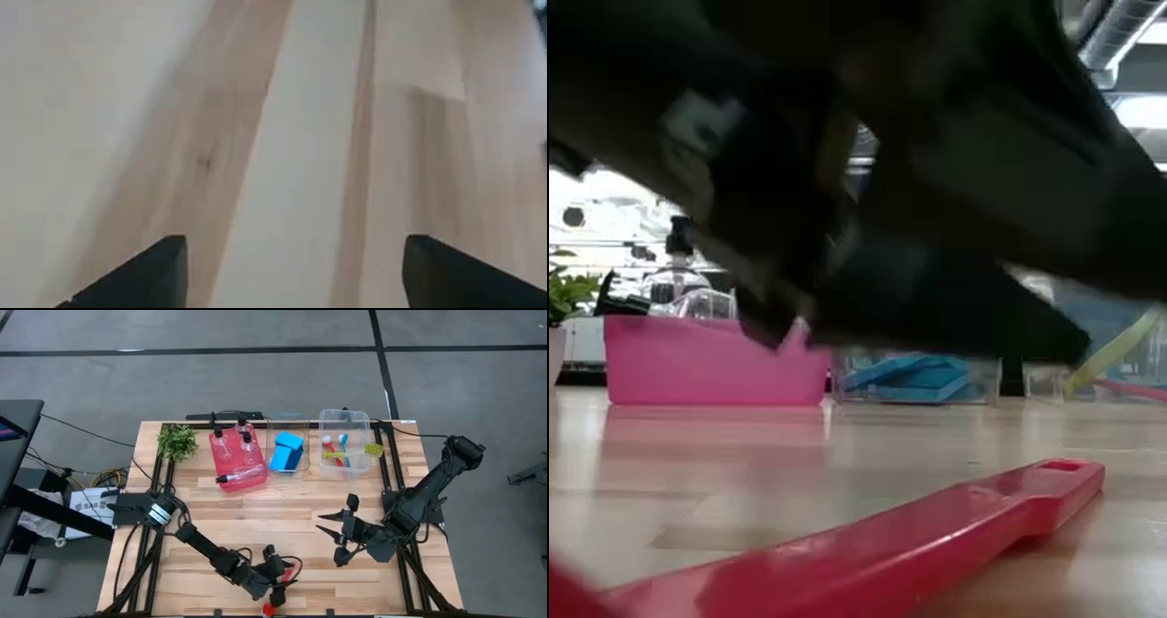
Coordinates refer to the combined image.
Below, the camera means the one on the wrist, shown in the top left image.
How far is the surface at (193, 97) from where the picture was taken? Use cm. A rough figure will do. It's about 20 cm away.
which of the surface at (212, 196) and the surface at (220, 299) does the camera see from farther away The surface at (212, 196) is the more distant one.
Along the viewing direction, how far away is the surface at (339, 14)? Use cm. A rough figure will do. Somewhere near 26 cm.
How far back from the lens is the surface at (465, 232)? Use cm. A rough figure will do. The surface at (465, 232) sits about 18 cm away.
is the surface at (59, 26) closer than 50 cm to the camera
Return a boolean. True
How far back from the lens is the surface at (426, 142)? Use cm. A rough figure will do. Estimated at 21 cm.
